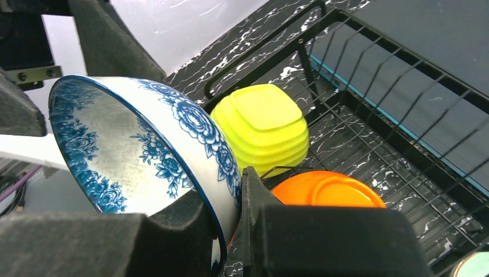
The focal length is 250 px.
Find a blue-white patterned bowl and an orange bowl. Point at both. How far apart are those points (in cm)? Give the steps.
Blue-white patterned bowl: pixel (145, 149), depth ≈ 16.8 cm
Orange bowl: pixel (318, 187), depth ≈ 17.8 cm
Offset across the image ≈ 12.3 cm
Depth offset = 17.8 - 16.8 = 1.0 cm
Straight-line distance = sqrt(offset across the image^2 + depth offset^2) = sqrt(12.3^2 + 1.0^2) = 12.3 cm
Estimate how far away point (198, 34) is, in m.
0.696
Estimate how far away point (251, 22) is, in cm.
71.4
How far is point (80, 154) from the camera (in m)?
0.152
